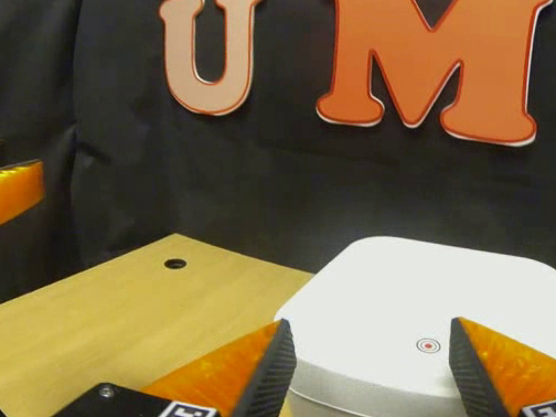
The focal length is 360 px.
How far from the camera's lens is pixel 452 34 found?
36.8cm

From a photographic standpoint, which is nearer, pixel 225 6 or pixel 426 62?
pixel 426 62

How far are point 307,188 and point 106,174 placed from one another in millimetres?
509

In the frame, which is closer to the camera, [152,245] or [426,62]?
[426,62]

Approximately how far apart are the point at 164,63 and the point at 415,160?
0.564 metres

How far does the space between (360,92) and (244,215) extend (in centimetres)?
40.1

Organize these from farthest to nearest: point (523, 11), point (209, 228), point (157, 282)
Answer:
point (209, 228) → point (157, 282) → point (523, 11)

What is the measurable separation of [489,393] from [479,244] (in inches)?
20.22

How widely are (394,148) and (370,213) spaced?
14.5cm

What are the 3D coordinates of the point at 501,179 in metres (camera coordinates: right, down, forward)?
(0.323, -0.044, 0.439)

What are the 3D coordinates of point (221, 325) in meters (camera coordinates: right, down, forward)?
(-0.111, 0.237, 0.600)

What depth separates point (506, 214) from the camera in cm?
46.2

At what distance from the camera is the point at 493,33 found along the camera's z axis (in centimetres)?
33.7

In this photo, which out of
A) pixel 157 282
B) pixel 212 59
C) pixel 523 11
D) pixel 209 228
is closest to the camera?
pixel 523 11

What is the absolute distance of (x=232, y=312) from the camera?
0.636 metres

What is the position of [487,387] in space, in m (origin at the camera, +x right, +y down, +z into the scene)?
(0.058, 0.065, 0.081)

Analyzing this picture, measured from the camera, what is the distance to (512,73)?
351mm

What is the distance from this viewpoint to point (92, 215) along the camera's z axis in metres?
0.802

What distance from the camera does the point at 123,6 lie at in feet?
1.977

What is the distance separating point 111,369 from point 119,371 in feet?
0.046

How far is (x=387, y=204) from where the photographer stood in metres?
0.565

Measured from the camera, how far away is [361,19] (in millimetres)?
424

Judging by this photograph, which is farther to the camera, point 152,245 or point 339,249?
point 152,245
